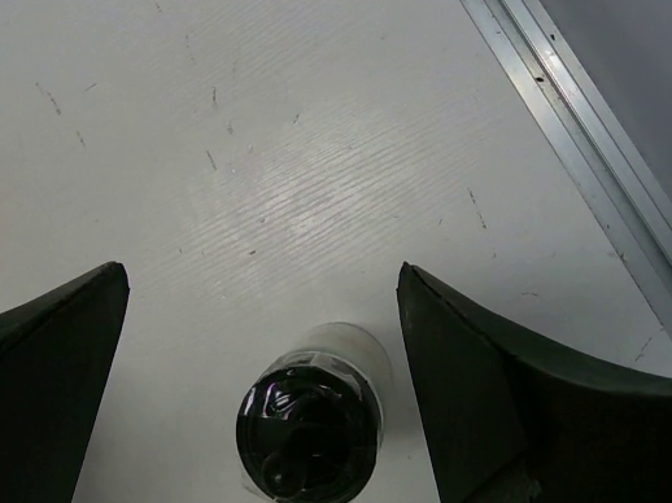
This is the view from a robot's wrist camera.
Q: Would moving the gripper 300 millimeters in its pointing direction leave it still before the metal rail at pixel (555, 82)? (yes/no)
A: No.
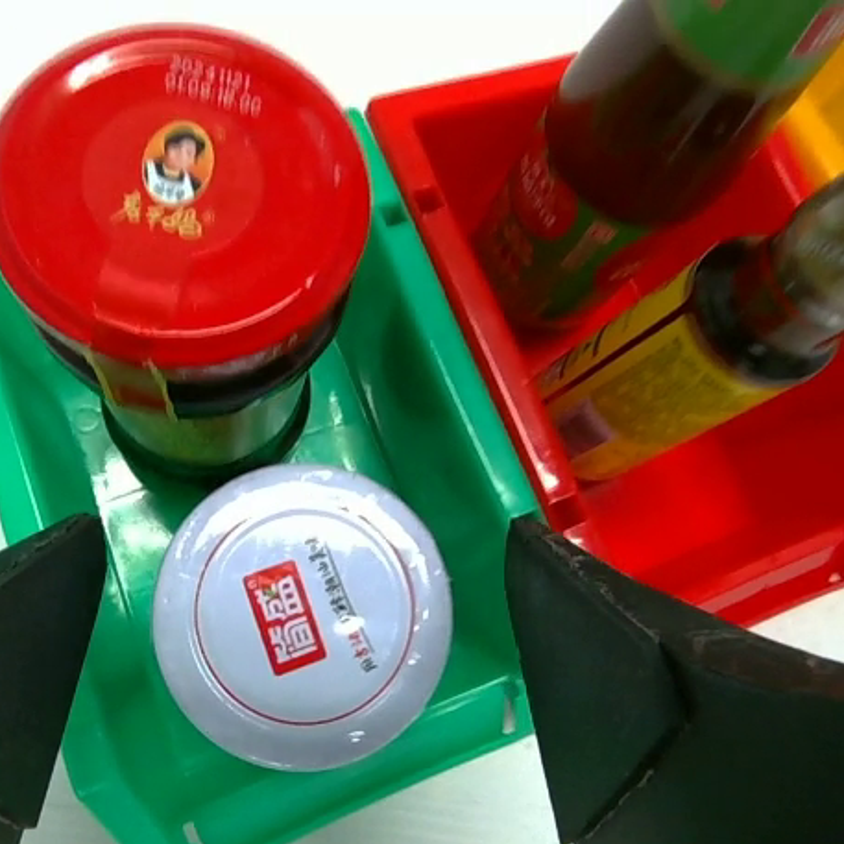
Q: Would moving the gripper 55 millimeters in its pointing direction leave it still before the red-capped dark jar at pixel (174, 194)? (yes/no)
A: No.
